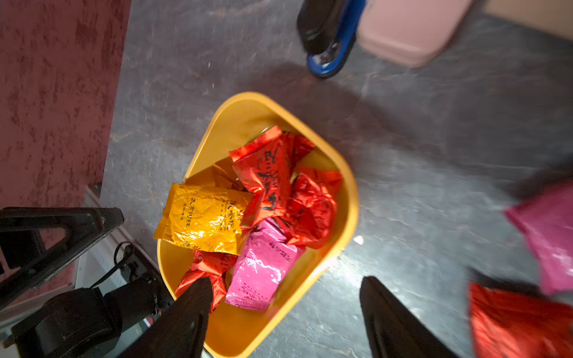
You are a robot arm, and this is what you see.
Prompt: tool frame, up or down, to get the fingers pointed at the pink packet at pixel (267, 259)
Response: To aim directly at the pink packet at pixel (267, 259), the end effector must shift, in its own frame, down.

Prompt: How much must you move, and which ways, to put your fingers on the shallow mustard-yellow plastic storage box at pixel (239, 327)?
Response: 5.2 centimetres left, 16.4 centimetres down and 7.4 centimetres forward in the hand's frame.

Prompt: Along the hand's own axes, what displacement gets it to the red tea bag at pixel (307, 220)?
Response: The fingertips will meet the red tea bag at pixel (307, 220) after a gripper-frame move of 2.1 centimetres right, 2.7 centimetres down and 8.5 centimetres forward.

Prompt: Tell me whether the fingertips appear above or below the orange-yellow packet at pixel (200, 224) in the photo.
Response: In the photo, the fingertips are below the orange-yellow packet at pixel (200, 224).

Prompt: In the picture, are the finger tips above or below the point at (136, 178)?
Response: In the picture, the finger tips are below the point at (136, 178).

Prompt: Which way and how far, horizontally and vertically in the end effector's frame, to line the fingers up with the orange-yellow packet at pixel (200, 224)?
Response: In the gripper's frame, pointing the fingers straight at the orange-yellow packet at pixel (200, 224) calls for a shift of 8.2 centimetres left and 3.8 centimetres down.

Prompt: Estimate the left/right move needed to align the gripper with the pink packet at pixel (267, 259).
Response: Estimate: 1.7 centimetres left.

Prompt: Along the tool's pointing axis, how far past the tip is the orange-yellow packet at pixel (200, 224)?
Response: 9.2 centimetres from the fingertips.

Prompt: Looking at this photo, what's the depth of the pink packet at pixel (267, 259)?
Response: The camera is 20.3 centimetres from the pink packet at pixel (267, 259).

